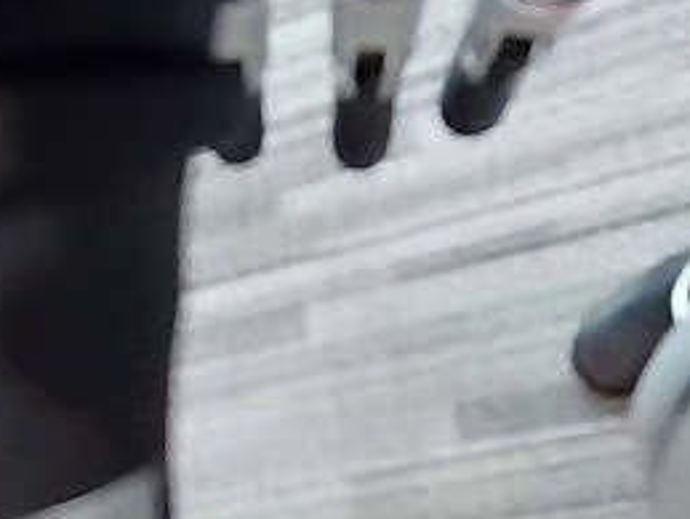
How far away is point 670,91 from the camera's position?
0.60 meters

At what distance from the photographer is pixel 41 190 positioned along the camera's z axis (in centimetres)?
4.7

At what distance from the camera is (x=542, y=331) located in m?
0.59

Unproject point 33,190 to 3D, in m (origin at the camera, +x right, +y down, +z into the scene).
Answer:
(-0.019, -0.004, 0.047)

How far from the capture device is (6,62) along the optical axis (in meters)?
0.04

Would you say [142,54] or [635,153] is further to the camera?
[635,153]

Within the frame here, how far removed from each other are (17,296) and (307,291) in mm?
585

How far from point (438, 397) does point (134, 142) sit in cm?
55.6

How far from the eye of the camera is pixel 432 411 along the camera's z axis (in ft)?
1.93

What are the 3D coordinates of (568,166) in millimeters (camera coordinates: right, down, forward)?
(155, -64, 609)

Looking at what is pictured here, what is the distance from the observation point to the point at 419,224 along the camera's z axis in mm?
624

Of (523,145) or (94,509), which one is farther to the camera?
(523,145)

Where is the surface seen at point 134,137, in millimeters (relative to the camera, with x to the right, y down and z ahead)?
(-13, -8, 50)

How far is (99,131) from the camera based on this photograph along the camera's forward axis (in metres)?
0.05

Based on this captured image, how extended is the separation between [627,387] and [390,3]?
48.1 cm

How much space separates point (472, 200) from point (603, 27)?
0.494ft

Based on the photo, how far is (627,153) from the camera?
0.60m

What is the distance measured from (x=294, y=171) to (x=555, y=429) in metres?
0.28

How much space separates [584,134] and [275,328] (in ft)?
0.86

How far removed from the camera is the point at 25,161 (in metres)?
0.05

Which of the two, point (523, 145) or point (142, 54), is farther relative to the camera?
point (523, 145)
